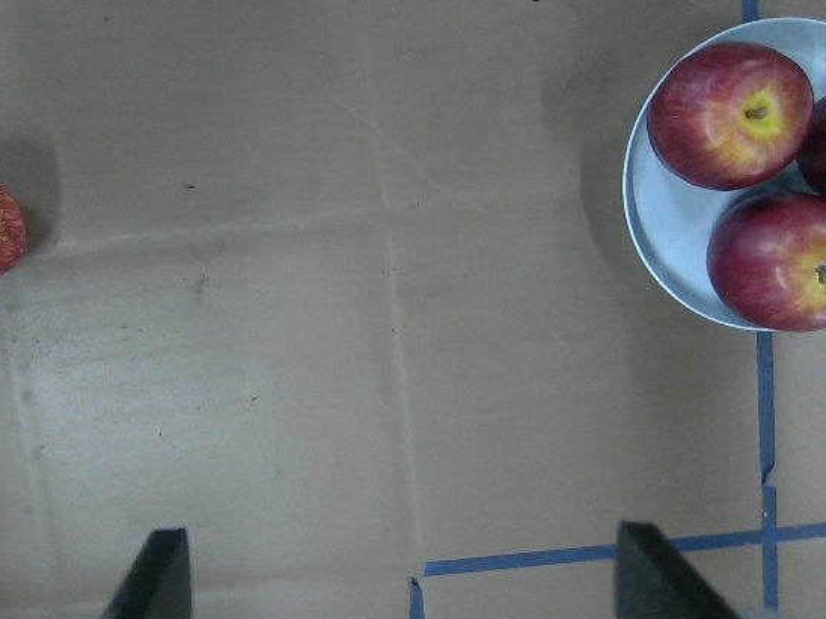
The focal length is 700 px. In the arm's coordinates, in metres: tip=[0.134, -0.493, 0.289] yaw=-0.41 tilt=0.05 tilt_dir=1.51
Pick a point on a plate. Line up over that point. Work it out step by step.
Plate: pixel (673, 214)
Going straight down, the gripper lands at: (376, 354)
Error right in the picture ~ 0.184 m
Error up in the picture ~ 0.086 m
Picture right, in the arm's axes = (cos(yaw), sin(yaw)) = (cos(-0.41), sin(-0.41)) = (0.917, -0.399)
Picture up, in the arm's axes = (-sin(yaw), cos(yaw)) = (0.399, 0.917)
Move = error right * picture right + error up * picture up = 0.184 * (0.917, -0.399) + 0.086 * (0.399, 0.917) = (0.203, 0.005) m
Goal = tip + move = (0.134, -0.493) + (0.203, 0.005) = (0.337, -0.488) m
Distance to move = sqrt(0.203**2 + 0.005**2) = 0.203 m
Lined up already (within 0.02 m)? 0.203 >= 0.02, so no
